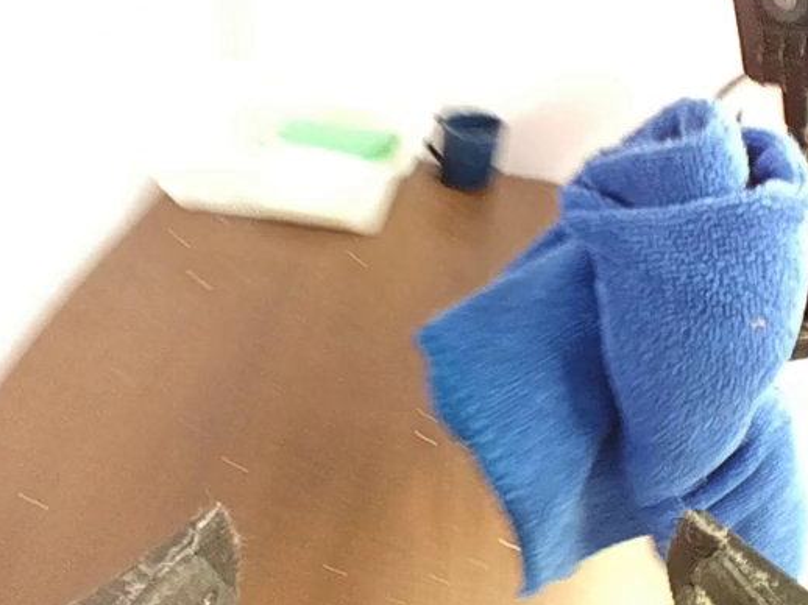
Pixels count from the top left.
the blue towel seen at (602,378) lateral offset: 3.5 cm to the right
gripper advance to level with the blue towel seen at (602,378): 3.7 cm
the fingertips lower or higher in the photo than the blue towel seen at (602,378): lower
